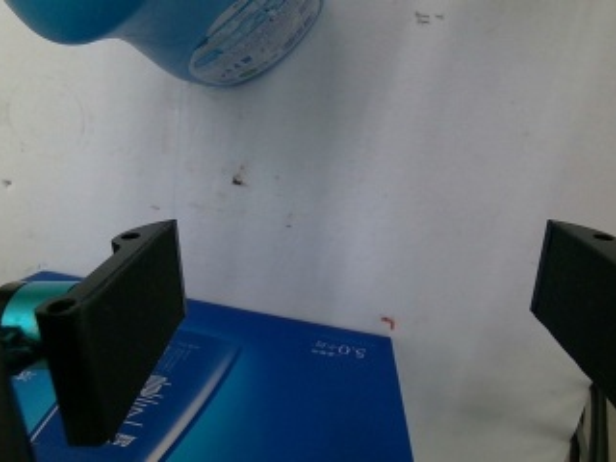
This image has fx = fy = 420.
Depth of point [114, 210] from the viewer in millimeters? Number only. 274
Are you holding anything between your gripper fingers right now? No, the space between my fingers is empty.
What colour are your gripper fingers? My gripper fingers are black.
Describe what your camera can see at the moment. I see a pale, slightly marked surface with a rounded container at the top left and a flat printed item with lettering at the bottom left. My two gripper fingers are at the left and right sides, with an open gap between them.
Depth check: is the blue carton @ [282, 391] in front of point [466, 124] from the camera's point of view? Write 1 for yes and 0 for no. 1
Say the depth of point [443, 51]. Report lengths in millimeters. Number only. 234
does point [443, 33] sit closer to the lens than point [474, 312] does
Write 1 for yes and 0 for no. 1
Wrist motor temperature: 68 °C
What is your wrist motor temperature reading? It reads 68 °C.
